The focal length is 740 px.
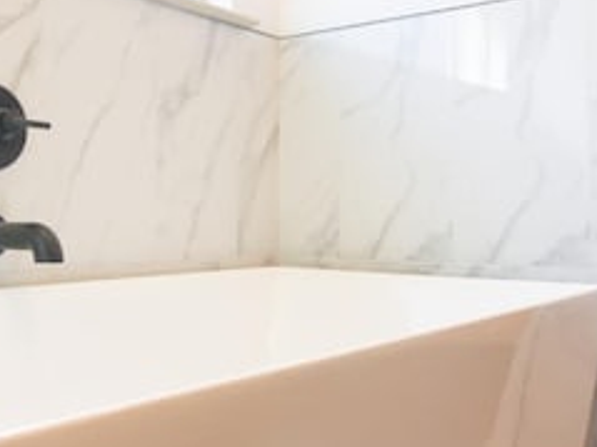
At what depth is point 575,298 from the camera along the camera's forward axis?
4.25 ft

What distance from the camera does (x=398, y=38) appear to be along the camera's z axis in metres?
1.94

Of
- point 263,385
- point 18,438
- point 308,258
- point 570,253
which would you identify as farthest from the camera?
point 308,258

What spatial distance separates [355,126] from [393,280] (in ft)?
1.72

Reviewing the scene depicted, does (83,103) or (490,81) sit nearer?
(83,103)

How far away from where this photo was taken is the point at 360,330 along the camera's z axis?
1.55 meters

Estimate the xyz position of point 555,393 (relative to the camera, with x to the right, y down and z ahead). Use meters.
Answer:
(0.40, 0.27, 1.28)

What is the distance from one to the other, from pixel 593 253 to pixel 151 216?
3.17 ft

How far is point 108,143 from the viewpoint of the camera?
5.12 feet

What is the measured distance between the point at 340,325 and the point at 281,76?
2.83ft

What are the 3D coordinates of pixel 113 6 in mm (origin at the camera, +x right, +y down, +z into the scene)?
(-411, -479, 1568)

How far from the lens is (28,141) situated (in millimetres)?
1394

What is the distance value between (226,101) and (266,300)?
1.94 feet

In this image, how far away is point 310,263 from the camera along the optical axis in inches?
81.5

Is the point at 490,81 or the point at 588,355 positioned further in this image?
the point at 490,81

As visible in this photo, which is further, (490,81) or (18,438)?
(490,81)

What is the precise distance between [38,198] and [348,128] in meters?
0.90

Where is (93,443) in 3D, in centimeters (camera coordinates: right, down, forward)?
(-13, 14, 46)

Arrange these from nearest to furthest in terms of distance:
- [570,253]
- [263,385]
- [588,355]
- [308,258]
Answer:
[263,385] < [588,355] < [570,253] < [308,258]

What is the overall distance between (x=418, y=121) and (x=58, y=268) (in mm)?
967

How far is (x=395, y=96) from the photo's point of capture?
1938 millimetres

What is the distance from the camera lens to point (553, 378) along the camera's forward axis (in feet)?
4.12

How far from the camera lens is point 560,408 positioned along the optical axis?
131 cm
